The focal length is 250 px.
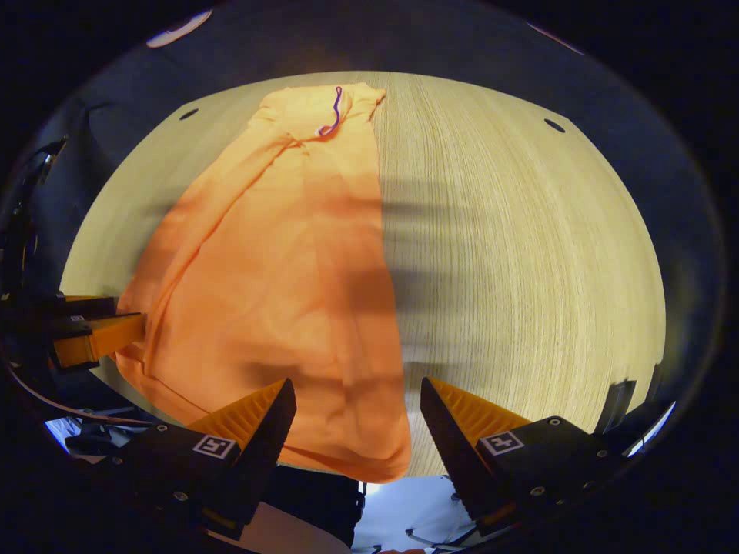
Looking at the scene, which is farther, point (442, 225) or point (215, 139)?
point (215, 139)

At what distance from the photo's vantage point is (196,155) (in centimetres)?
25.3

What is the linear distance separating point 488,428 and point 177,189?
0.38 metres

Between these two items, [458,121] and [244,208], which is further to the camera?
[458,121]

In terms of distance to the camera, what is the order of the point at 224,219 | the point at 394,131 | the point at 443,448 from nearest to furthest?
the point at 443,448, the point at 224,219, the point at 394,131

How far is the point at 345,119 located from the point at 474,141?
16.5 centimetres

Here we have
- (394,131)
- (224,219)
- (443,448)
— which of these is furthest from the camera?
(394,131)

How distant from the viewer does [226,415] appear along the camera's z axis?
0.09 meters

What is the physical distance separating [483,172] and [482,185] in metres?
0.03

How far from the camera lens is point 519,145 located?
258 millimetres

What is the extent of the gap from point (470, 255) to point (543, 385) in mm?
142

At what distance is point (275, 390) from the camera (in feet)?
0.40

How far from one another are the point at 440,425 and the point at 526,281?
149mm

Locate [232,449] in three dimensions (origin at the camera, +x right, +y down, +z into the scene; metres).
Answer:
(-0.047, 0.069, 0.056)

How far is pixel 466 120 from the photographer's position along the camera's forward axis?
0.28 meters

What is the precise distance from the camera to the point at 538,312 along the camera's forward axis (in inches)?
6.72

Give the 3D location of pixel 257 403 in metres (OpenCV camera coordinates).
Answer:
(-0.058, 0.076, 0.104)

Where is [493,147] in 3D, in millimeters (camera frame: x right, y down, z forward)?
(163, -190, 249)

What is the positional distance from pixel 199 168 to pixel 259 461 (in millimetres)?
348

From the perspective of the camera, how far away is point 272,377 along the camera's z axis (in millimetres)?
157

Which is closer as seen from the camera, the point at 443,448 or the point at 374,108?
the point at 443,448

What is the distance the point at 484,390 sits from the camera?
0.504ft

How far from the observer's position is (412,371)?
0.16 meters
